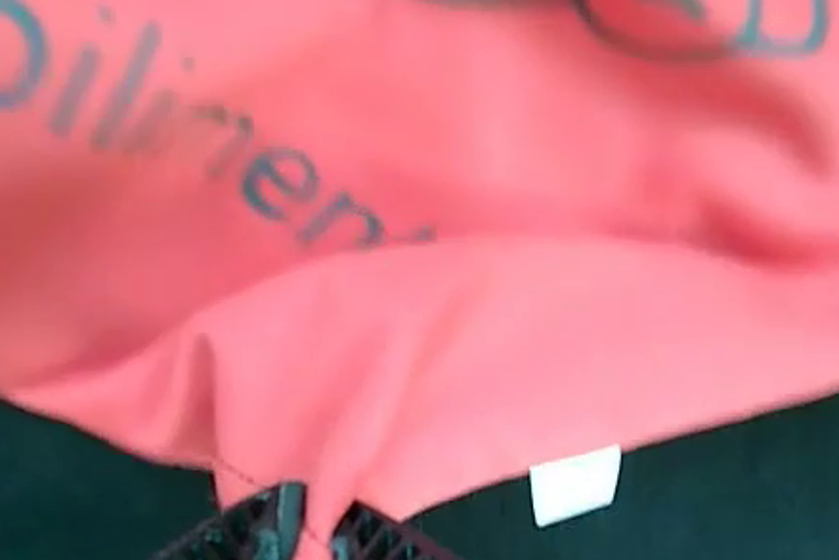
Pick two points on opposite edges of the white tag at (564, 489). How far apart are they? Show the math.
Actual size: about 1.8 cm
Endpoints: (532, 498), (619, 476)
Size in the image = sqrt((619 - 532)^2 + (498 - 476)^2) = 90 px
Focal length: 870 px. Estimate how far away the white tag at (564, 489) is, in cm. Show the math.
Distance from the camera = focal length * actual size / size in the image = 870 * 1.8 / 90 = 17.4 cm
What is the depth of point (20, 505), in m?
0.179
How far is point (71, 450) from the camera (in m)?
0.174
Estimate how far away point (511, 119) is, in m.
0.147
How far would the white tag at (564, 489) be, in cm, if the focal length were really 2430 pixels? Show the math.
Distance from the camera = focal length * actual size / size in the image = 2430 * 1.8 / 90 = 48.6 cm
